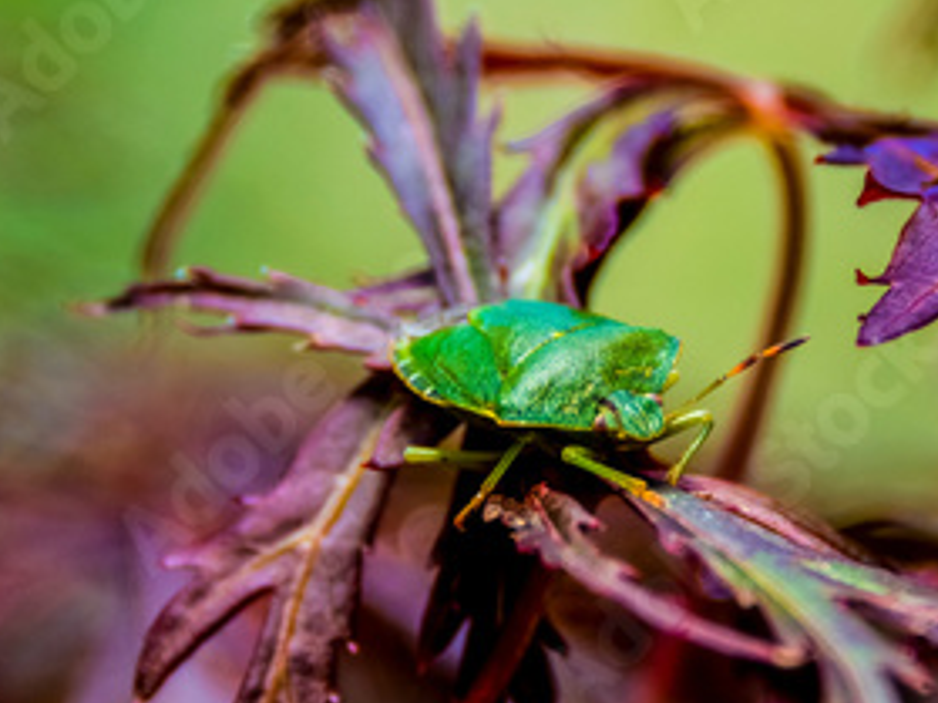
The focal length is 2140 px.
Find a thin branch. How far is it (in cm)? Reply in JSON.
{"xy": [774, 311], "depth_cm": 11.9}
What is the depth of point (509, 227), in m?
0.101
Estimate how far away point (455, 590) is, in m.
0.088
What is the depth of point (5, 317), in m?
0.150
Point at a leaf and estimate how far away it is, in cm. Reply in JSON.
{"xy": [290, 640], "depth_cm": 8.6}
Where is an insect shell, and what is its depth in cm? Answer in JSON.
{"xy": [546, 371], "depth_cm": 8.6}
